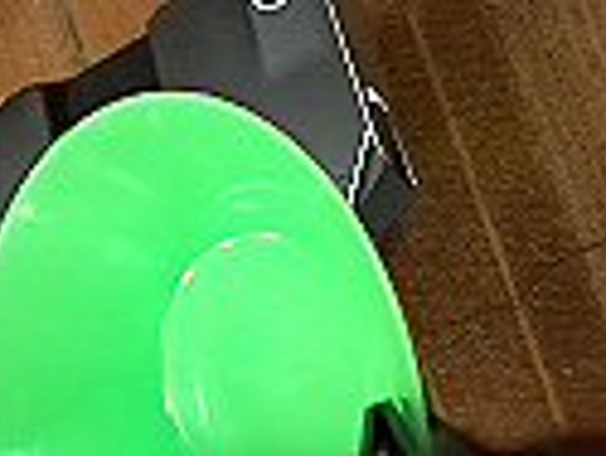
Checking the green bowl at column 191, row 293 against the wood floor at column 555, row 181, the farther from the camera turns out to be the wood floor.
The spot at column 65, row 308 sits 0.181 metres from the camera.
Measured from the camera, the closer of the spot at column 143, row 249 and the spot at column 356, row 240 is the spot at column 356, row 240.
